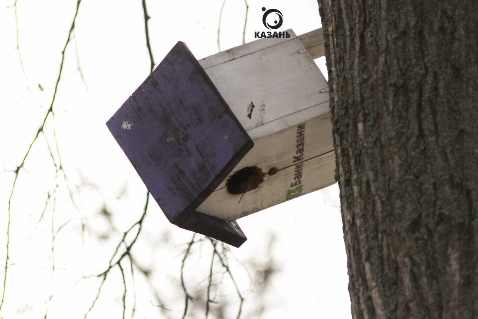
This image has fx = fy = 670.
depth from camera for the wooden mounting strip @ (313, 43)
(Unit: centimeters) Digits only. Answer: 98.6
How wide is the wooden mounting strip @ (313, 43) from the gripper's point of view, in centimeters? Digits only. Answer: 3.9
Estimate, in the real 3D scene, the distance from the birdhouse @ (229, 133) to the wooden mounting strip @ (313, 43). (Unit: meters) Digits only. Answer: 0.208
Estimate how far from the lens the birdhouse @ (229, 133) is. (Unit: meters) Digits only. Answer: 0.888
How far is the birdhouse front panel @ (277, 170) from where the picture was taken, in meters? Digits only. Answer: 0.988
